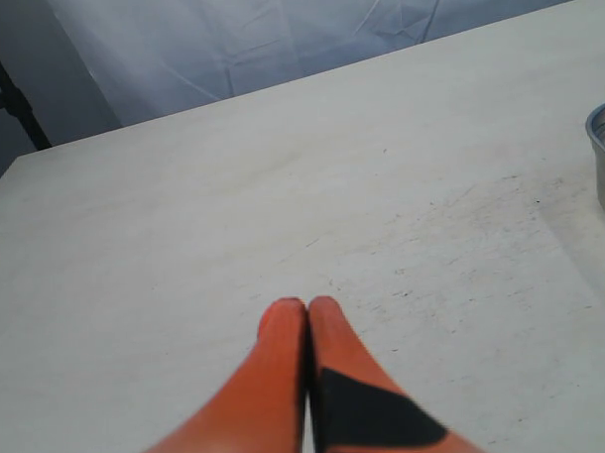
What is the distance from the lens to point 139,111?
2.402 feet

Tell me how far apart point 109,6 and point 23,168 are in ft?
0.804

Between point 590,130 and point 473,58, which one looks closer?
point 590,130

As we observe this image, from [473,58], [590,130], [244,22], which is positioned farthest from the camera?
[244,22]

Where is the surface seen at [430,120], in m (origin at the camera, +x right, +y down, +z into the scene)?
(0.129, -0.107, 0.488)

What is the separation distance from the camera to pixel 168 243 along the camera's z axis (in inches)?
17.37

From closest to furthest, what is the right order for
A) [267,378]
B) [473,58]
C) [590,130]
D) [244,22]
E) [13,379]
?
1. [267,378]
2. [590,130]
3. [13,379]
4. [473,58]
5. [244,22]

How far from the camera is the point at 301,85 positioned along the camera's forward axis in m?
0.642

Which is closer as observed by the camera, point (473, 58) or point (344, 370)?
point (344, 370)

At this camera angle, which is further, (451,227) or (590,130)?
(451,227)

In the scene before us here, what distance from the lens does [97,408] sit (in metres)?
0.322

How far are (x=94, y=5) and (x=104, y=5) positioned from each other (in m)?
0.013

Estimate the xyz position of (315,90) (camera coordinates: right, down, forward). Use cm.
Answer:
(1.7, -17.4, 61.7)

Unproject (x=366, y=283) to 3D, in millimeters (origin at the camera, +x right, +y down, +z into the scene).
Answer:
(45, 40, 343)

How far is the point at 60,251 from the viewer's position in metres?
0.477

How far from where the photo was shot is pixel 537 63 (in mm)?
520

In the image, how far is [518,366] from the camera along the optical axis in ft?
0.888

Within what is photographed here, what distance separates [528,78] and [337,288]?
12.76 inches

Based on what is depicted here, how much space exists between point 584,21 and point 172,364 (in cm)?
58.6

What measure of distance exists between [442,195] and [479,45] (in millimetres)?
301

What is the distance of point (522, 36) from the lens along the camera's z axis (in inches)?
22.97

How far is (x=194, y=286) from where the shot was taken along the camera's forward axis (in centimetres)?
38.8

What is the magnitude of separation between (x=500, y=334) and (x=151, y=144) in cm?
48.1
